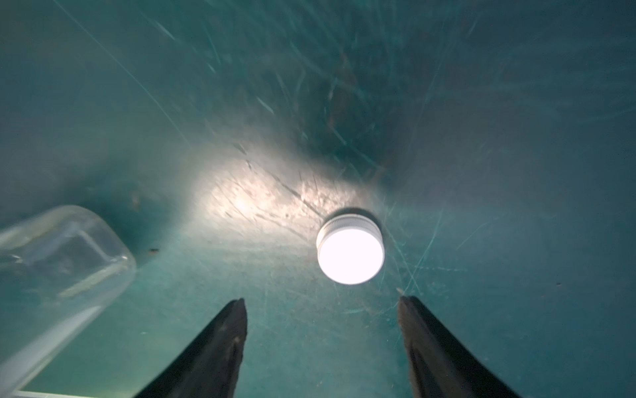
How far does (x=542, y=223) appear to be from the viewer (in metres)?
0.13

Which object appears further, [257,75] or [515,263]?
[515,263]

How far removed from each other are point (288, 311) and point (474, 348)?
0.15 metres

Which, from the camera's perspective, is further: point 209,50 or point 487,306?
point 487,306

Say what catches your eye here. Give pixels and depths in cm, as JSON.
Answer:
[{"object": "loose cap", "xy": [350, 255], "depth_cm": 13.2}]

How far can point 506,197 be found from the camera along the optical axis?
12.8 cm

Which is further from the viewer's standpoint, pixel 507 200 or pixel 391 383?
pixel 391 383

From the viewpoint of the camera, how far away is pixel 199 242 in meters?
0.14

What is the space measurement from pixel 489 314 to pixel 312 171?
16.2 centimetres

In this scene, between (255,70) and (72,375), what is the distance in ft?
0.96

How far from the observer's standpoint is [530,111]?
0.11m

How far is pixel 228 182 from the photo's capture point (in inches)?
4.96

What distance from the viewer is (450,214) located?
0.432ft

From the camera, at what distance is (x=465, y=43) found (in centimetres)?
10.1

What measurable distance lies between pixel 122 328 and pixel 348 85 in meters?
0.23

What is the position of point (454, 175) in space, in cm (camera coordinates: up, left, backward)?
(0.5, -7.5, -12.3)

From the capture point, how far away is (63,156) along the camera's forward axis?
122 millimetres

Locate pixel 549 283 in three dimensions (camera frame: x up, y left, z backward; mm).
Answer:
(-61, -155, -149)
